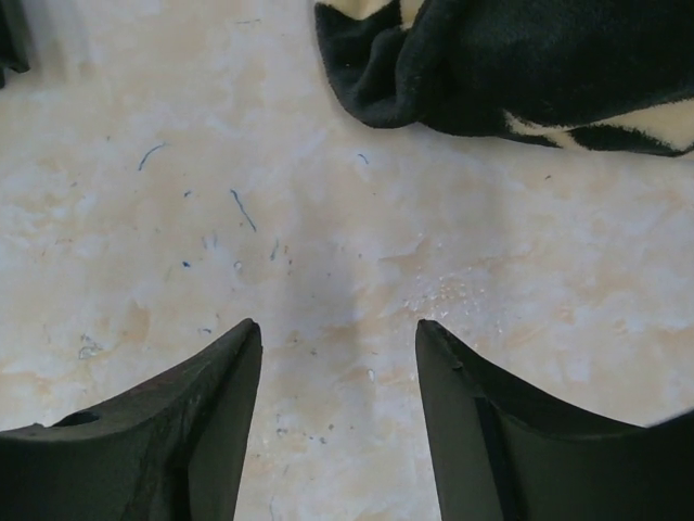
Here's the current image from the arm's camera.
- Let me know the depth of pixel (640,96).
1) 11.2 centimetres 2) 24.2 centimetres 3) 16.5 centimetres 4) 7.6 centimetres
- 3
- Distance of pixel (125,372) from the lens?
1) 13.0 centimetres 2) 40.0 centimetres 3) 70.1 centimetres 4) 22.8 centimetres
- 4
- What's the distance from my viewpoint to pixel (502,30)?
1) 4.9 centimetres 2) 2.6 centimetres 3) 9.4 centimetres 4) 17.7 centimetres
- 4
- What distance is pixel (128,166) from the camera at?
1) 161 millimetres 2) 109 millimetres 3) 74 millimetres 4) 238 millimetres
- 4
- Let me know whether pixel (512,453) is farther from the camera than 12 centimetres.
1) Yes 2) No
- 2
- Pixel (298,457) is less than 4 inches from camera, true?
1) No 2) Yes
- 1
